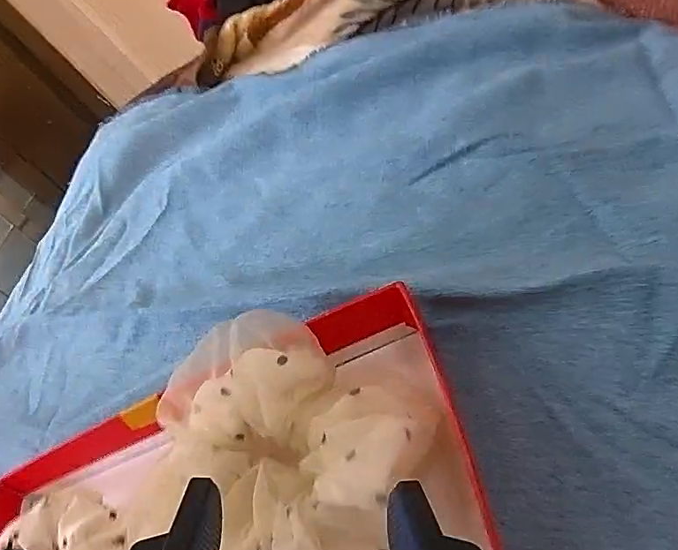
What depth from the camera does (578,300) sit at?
0.189 meters

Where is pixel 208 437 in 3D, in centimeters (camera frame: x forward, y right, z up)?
(18.3, -4.6, -5.7)

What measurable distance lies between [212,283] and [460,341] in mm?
164

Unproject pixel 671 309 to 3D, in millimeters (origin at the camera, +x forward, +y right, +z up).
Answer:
(165, 117, -8)

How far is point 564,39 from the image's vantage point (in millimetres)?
299

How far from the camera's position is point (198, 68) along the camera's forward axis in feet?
1.541

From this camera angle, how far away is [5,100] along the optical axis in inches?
31.04

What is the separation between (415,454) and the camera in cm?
15.7

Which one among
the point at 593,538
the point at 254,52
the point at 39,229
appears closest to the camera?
the point at 593,538

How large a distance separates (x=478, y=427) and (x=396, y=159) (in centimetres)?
16.7

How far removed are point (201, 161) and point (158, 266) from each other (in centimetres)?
9.2

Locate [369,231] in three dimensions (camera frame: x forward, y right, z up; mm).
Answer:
(274, 15, 22)

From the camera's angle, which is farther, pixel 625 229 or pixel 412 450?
pixel 625 229

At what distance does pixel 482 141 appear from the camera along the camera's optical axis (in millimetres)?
276

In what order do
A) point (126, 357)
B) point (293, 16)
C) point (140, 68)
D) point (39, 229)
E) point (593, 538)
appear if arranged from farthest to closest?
point (140, 68) > point (39, 229) > point (293, 16) > point (126, 357) > point (593, 538)

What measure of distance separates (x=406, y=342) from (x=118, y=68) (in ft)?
3.184

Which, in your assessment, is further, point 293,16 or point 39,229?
point 39,229

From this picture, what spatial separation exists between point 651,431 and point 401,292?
4.19 inches

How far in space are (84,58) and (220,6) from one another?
52.5 centimetres

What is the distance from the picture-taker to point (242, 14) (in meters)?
0.483

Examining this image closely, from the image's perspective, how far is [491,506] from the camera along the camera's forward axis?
0.161 meters

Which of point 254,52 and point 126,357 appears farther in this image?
point 254,52

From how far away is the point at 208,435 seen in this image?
183mm
